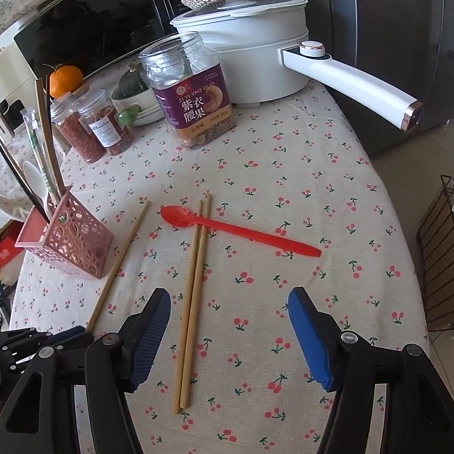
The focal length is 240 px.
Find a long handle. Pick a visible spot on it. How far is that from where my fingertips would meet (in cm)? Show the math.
Where the fingertips would meet: at (232, 297), depth ~ 12.9 cm
Long handle: at (257, 236), depth ~ 24.1 cm
Forward = object depth - fingertip depth = 24.1 - 12.9 = 11.2 cm
Right of the fingertips ~ 2.7 cm
Down from the fingertips ~ -3.2 cm
Distance = sqrt(forward**2 + right**2 + down**2) = sqrt(11.2**2 + 2.7**2 + (-3.2)**2) = 12.0 cm
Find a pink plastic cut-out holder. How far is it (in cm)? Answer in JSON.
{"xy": [74, 243], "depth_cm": 22.3}
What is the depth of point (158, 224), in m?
0.285
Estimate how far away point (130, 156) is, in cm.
37.1
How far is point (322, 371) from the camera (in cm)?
6.6
